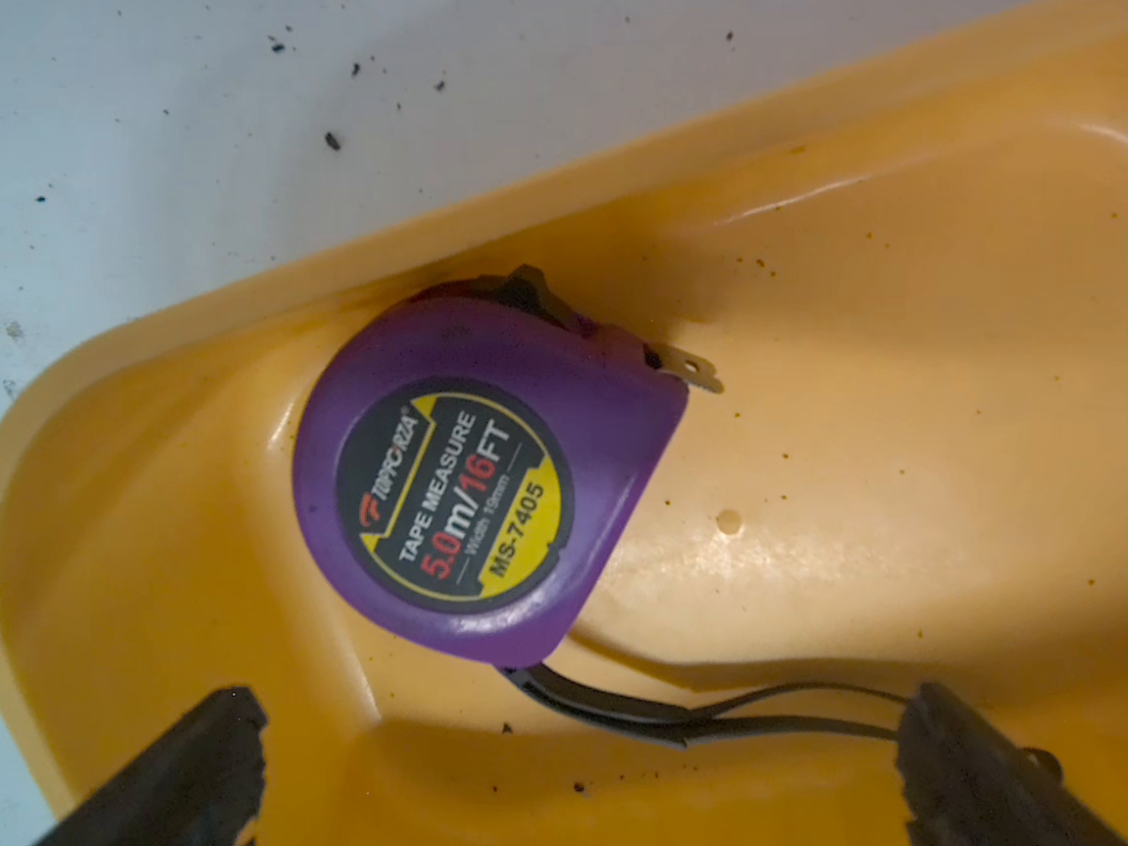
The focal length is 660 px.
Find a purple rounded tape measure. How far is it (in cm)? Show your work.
Location: (490, 414)
Edges: (332, 360), (616, 540)
Size in the image = √((616 − 332)² + (540 − 360)²) = 336 px
Physical size ≈ 6.2 cm
Distance = focal length × physical size ÷ size in the image = 660 × 6.2 ÷ 336 = 12.2 cm
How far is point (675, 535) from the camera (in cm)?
15.8
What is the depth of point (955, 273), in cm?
14.0
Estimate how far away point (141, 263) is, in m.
0.158
